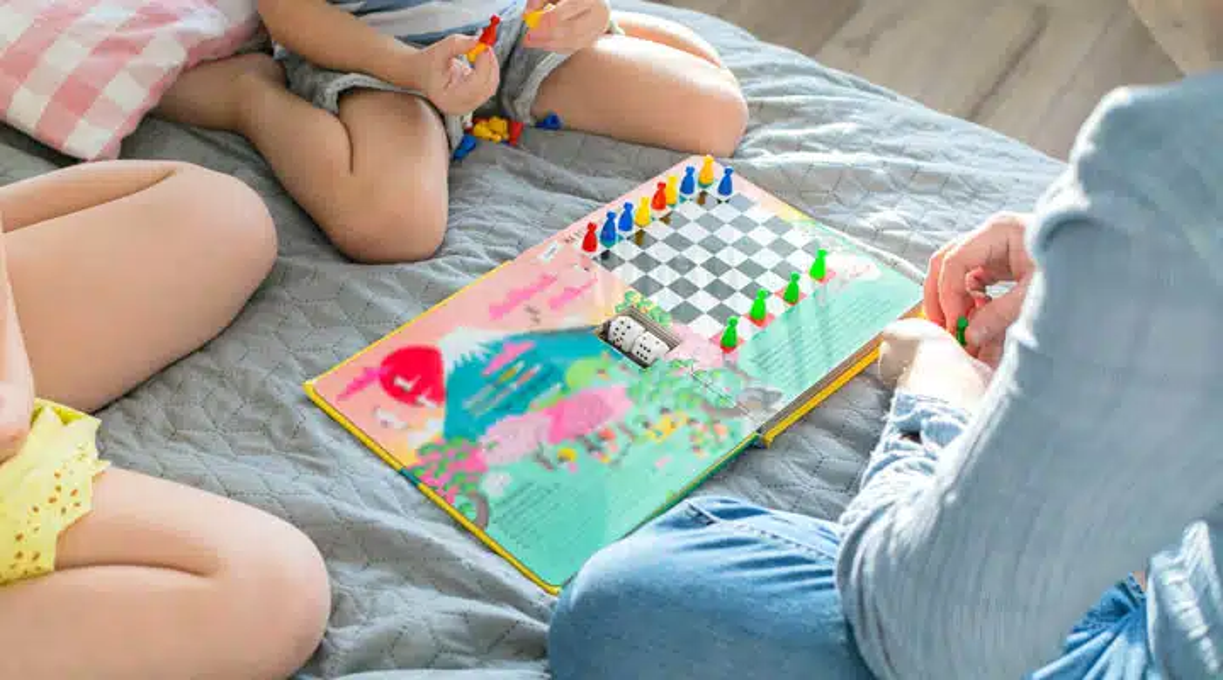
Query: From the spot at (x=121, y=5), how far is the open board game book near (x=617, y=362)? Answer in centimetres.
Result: Approx. 60.8 centimetres
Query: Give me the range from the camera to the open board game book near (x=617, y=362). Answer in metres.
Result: Approx. 1.784 metres
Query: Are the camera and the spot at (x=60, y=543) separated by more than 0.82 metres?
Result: Yes
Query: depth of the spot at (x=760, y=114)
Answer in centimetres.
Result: Approx. 207.2 centimetres
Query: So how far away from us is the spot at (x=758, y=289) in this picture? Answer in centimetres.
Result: Approx. 185.4 centimetres
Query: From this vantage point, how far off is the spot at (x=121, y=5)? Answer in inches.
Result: Approx. 77.6 inches
